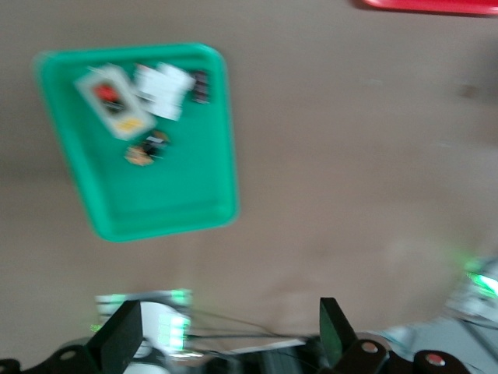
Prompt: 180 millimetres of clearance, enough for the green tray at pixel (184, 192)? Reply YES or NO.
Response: NO

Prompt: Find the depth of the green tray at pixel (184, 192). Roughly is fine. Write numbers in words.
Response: Five hundred eighty-one millimetres

